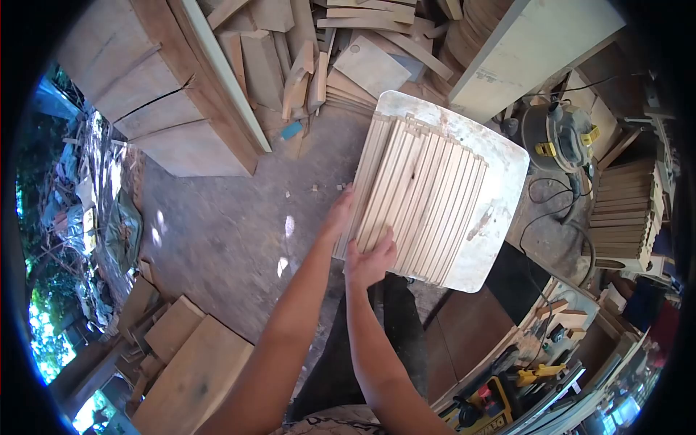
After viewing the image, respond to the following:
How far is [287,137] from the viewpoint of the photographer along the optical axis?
0.973 meters

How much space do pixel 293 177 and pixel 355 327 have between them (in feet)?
2.700

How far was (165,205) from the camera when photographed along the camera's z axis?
49.11 inches

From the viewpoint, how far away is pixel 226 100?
655mm

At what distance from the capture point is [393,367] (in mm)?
326

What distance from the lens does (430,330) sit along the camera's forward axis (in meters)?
1.052

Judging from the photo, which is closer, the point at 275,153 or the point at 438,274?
the point at 438,274

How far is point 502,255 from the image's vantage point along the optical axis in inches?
30.39

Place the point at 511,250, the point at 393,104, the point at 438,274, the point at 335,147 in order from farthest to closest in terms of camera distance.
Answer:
the point at 335,147
the point at 511,250
the point at 438,274
the point at 393,104

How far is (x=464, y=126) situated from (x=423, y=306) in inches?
38.56

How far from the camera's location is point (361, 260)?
1.591ft

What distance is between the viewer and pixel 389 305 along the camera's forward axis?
857 mm

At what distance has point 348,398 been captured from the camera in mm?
458

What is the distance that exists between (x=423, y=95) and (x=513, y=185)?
603 millimetres

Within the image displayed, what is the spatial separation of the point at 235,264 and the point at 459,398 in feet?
4.575

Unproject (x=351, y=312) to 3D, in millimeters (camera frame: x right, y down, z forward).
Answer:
(3, 172, 436)

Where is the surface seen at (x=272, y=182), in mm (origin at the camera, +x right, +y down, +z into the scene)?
(-397, -234, 1069)

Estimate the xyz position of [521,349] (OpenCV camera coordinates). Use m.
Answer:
(0.663, 0.471, 0.569)

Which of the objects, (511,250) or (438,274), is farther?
(511,250)

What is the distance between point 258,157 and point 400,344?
1.043 metres

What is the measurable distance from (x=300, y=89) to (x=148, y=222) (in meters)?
1.746

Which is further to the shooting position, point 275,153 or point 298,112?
point 275,153

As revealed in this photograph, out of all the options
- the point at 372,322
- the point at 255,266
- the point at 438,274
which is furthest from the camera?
the point at 255,266
